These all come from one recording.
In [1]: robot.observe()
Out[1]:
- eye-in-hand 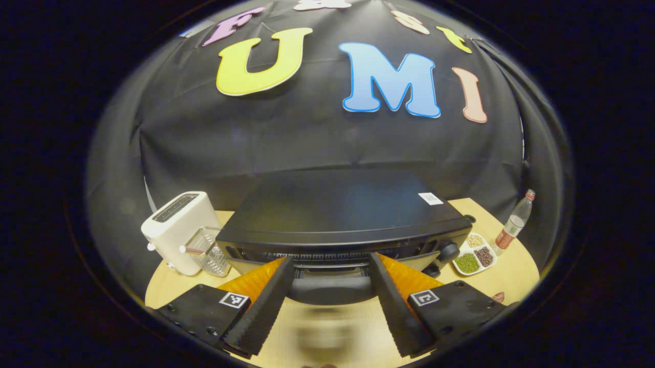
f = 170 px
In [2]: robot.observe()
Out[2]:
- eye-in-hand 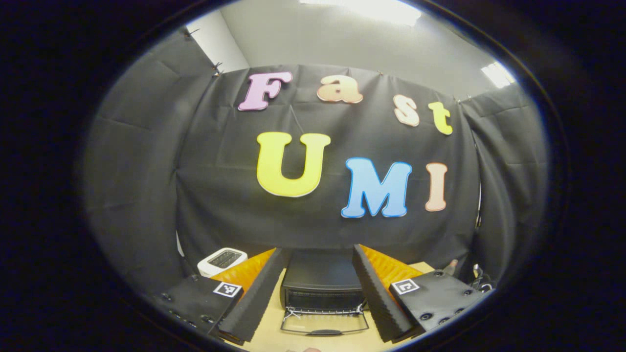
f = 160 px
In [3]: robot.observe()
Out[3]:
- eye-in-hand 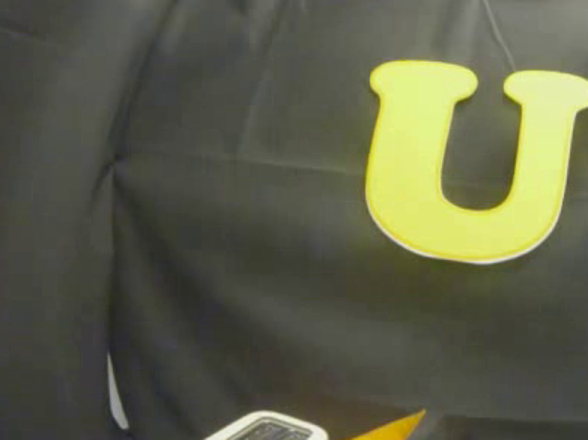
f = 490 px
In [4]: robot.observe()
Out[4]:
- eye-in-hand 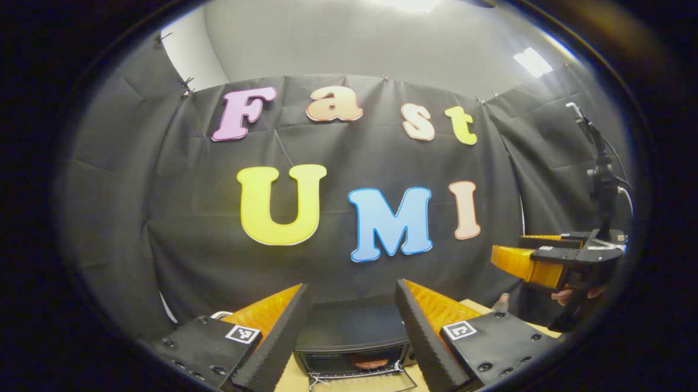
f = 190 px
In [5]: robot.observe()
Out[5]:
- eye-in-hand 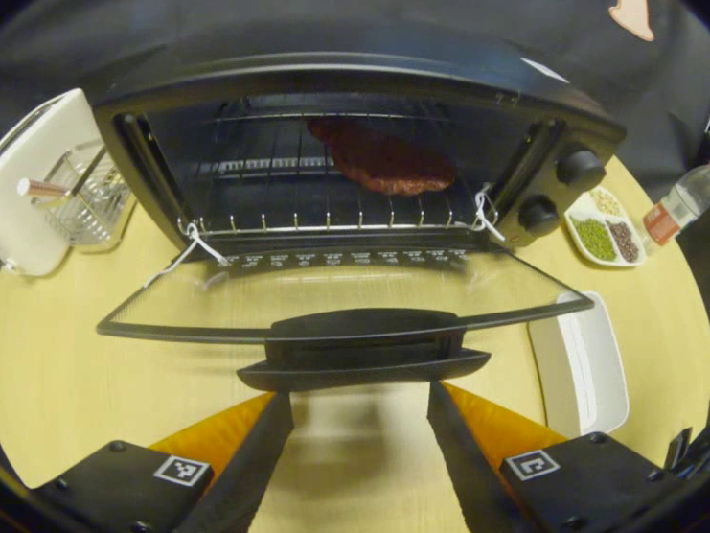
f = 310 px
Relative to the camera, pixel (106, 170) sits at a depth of 9.5 inches.
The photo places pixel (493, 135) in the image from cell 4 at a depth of 33.5 inches.
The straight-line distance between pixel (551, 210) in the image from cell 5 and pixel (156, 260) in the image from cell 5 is 14.0 inches.
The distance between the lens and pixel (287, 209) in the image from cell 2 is 27.4 inches.
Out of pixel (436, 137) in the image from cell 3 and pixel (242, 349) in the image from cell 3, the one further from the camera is pixel (242, 349) in the image from cell 3.
